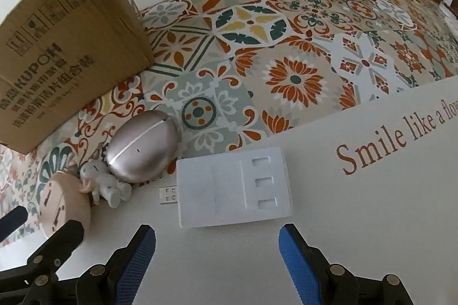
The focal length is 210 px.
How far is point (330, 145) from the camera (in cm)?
14.5
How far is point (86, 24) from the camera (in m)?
0.12
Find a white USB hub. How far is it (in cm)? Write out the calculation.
Position in the image: (234, 189)
Edge pixels: (176, 194), (288, 180)
Size in the image = sqrt((288 - 176)^2 + (194 - 180)^2) = 113 px
Real size: about 7.5 cm
Depth = focal length * real size / size in the image = 210 * 7.5 / 113 = 13.9 cm
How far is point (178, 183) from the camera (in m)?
0.14
